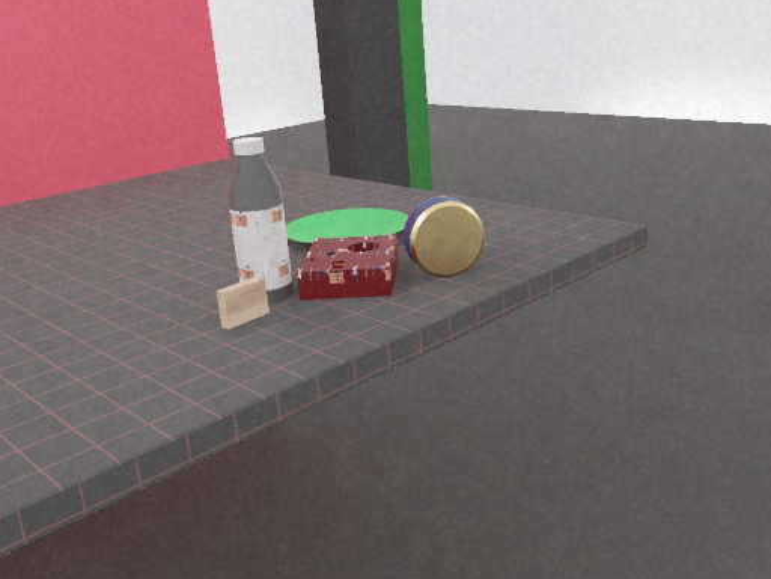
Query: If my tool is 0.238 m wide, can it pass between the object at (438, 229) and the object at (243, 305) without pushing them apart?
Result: Nope.
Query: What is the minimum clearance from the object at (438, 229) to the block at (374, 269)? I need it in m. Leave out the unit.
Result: 0.013
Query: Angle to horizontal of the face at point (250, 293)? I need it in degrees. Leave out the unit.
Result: 89
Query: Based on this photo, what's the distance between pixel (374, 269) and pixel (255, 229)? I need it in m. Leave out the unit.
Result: 0.128
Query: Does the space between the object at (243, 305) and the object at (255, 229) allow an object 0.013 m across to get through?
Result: Yep.
